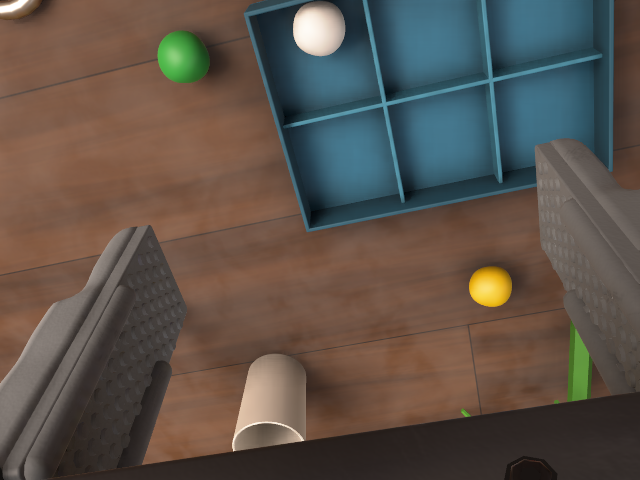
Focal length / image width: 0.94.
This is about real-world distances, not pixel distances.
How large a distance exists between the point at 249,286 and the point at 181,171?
11.6 cm

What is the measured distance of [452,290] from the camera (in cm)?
51.3

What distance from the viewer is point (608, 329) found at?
0.356 feet

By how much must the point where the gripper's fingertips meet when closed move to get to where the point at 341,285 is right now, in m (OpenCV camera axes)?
(0.012, 0.040, 0.359)

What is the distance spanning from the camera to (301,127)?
1.434 ft

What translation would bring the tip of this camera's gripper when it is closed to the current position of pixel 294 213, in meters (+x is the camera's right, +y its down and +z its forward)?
(-0.027, -0.019, 0.325)

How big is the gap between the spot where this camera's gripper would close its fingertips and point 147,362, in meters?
0.06

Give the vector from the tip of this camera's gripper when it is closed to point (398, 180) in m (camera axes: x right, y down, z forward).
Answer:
(0.050, -0.041, 0.284)

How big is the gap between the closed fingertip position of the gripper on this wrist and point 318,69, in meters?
0.29

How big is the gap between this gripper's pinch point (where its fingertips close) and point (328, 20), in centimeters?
25.4

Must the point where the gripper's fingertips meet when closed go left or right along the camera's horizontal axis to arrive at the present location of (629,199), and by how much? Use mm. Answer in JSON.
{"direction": "right", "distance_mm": 50}

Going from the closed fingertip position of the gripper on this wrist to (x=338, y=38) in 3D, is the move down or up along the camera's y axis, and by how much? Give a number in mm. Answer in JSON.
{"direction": "up", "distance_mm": 124}

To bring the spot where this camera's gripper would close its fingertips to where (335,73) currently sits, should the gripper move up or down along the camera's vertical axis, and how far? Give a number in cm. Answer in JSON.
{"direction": "up", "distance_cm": 11.3}

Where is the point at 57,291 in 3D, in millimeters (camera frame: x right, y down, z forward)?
(-227, 44, 521)

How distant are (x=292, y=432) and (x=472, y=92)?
32.2cm

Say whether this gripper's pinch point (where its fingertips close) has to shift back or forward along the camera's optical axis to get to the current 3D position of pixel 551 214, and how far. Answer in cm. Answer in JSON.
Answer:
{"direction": "back", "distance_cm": 1.9}

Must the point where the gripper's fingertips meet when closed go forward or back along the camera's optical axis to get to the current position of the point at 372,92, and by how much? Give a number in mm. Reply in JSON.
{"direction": "forward", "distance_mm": 270}

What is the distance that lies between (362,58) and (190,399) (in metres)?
0.36

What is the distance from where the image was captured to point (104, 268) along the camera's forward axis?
0.14 meters

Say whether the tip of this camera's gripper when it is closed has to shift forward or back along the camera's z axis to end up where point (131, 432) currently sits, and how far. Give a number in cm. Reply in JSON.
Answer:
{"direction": "back", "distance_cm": 3.1}
